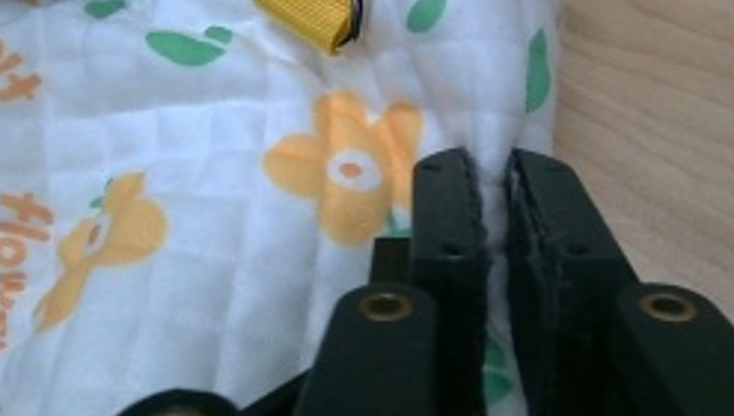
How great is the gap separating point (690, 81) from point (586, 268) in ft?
0.270

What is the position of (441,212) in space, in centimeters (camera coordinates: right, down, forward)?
(0.9, 0.0, 8.0)

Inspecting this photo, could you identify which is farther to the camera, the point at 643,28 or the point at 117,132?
the point at 643,28

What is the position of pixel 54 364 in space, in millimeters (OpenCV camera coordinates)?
(-38, 19, 86)

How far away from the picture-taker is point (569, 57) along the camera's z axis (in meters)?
0.140

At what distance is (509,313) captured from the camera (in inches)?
3.50

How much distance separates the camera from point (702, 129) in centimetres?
12.5

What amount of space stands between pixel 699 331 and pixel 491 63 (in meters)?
0.045

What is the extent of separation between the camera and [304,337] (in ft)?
0.288

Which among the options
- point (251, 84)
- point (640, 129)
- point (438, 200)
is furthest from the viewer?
point (640, 129)

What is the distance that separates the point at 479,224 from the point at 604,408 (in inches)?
1.01

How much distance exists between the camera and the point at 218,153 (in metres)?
0.101

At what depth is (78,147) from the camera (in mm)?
113

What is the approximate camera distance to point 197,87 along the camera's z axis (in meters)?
0.108

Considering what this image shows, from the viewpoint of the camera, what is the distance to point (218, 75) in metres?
0.107

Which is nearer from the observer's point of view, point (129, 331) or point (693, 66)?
point (129, 331)

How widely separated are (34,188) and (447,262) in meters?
0.075

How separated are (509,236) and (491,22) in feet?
0.099

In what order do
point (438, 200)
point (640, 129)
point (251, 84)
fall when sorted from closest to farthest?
point (438, 200) → point (251, 84) → point (640, 129)

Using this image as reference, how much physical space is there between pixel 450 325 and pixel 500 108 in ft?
0.107

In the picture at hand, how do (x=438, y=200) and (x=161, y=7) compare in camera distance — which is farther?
(x=161, y=7)

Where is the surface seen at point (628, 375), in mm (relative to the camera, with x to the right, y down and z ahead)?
(25, 16, 61)

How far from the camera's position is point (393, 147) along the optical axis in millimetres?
99
